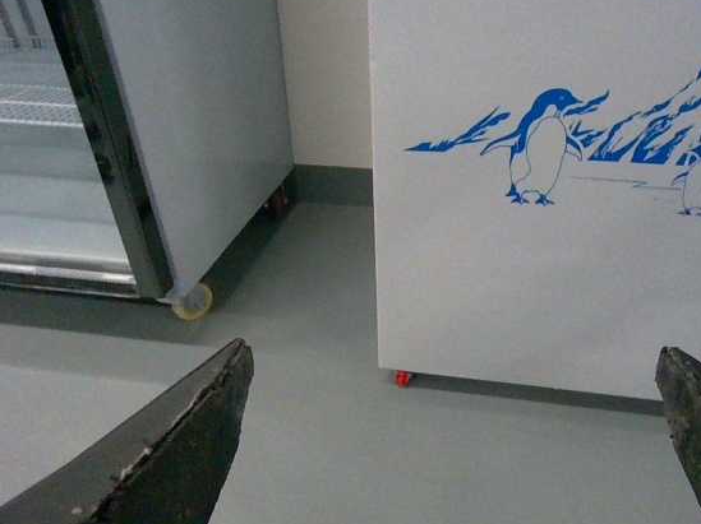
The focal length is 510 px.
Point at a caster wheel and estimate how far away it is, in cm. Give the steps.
Location: (197, 304)
Endpoints: (179, 317), (210, 290)
Size in pixels = sqrt((210 - 179)**2 + (317 - 290)**2) = 41 px
Actual size ~ 7.1 cm
Distance = focal length * actual size / size in pixels = 510 * 7.1 / 41 = 88.3 cm
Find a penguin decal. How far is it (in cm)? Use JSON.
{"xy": [540, 142], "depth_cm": 51.2}
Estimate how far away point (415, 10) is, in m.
0.47
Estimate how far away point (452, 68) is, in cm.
48.9
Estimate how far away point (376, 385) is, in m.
0.77
